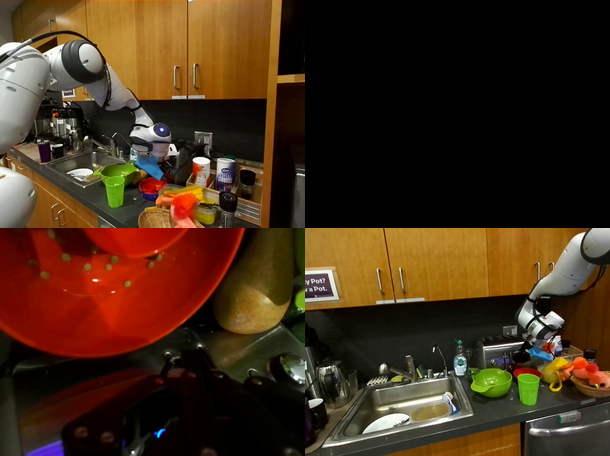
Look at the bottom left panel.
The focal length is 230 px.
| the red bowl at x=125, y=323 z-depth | 16.1 cm. |
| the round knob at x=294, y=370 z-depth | 19.5 cm. |
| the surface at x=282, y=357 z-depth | 20.2 cm. |
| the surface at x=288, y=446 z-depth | 7.1 cm. |
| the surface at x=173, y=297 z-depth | 16.2 cm. |
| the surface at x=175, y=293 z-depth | 16.1 cm. |
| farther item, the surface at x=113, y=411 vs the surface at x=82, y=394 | The surface at x=82, y=394. |
